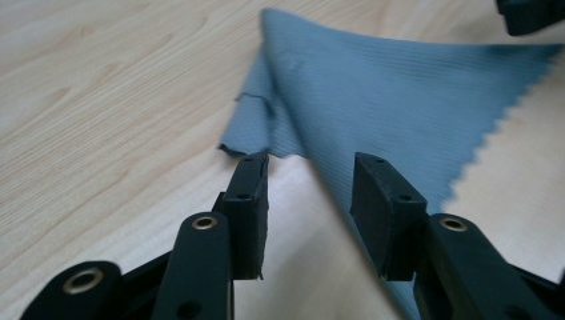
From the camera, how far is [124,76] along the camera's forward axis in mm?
205

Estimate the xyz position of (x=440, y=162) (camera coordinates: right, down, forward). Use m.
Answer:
(0.084, 0.001, 0.154)

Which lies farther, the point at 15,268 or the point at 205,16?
the point at 205,16

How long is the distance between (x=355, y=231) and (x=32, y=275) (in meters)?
0.149

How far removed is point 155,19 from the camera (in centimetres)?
24.4

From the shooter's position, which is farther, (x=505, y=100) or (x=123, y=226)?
(x=505, y=100)

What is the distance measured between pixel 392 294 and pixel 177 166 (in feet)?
0.404

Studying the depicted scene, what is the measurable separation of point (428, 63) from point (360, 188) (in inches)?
5.54

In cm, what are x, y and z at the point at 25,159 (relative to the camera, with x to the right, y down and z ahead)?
(-15.0, -0.1, 16.8)

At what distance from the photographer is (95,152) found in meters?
0.168

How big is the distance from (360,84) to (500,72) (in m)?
0.096

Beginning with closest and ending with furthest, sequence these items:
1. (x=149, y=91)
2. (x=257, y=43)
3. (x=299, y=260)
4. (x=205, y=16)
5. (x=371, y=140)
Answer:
(x=299, y=260), (x=371, y=140), (x=149, y=91), (x=257, y=43), (x=205, y=16)

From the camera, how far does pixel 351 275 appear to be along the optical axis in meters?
0.125

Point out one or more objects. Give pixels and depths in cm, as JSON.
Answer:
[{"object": "cloth", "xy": [388, 87], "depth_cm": 18.2}]

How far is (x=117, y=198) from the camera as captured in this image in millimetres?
151

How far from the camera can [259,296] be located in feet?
0.401

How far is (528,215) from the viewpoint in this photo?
5.35 inches

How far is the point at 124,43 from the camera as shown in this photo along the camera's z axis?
227 millimetres
